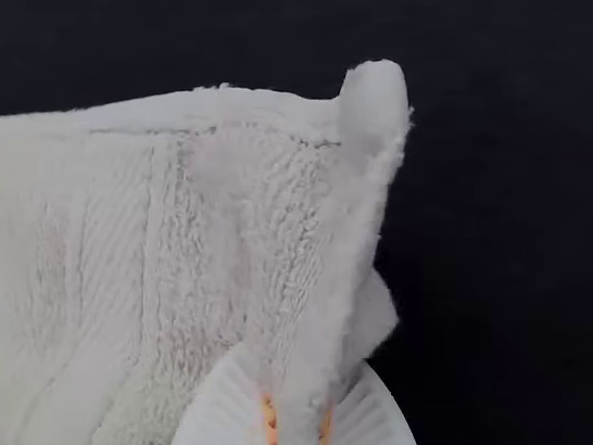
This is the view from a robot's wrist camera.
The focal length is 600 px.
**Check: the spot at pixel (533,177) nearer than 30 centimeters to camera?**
yes

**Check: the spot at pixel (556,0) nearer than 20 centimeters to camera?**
yes

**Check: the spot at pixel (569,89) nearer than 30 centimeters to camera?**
yes

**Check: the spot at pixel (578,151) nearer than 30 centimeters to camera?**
yes

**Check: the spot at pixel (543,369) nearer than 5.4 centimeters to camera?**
no

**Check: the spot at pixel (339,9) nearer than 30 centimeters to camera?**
yes

